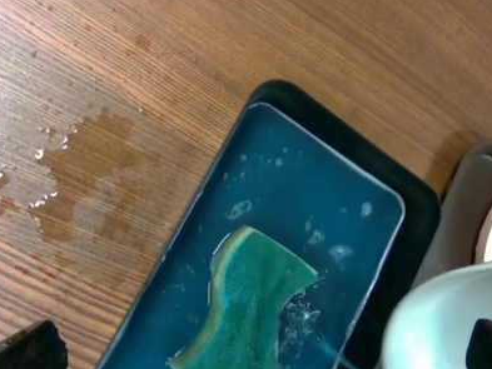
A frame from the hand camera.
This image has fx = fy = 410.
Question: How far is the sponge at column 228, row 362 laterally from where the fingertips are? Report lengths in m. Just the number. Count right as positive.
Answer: -0.026

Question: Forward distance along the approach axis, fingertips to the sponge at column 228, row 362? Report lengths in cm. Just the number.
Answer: 13.0

